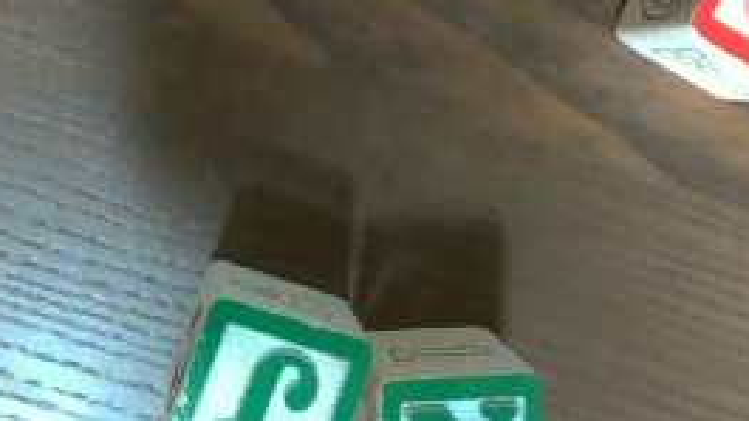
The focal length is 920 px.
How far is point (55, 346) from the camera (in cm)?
18.3
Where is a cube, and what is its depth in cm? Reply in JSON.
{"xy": [269, 380], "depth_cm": 15.7}
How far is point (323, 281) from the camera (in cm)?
18.8
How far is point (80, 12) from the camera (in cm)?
17.7
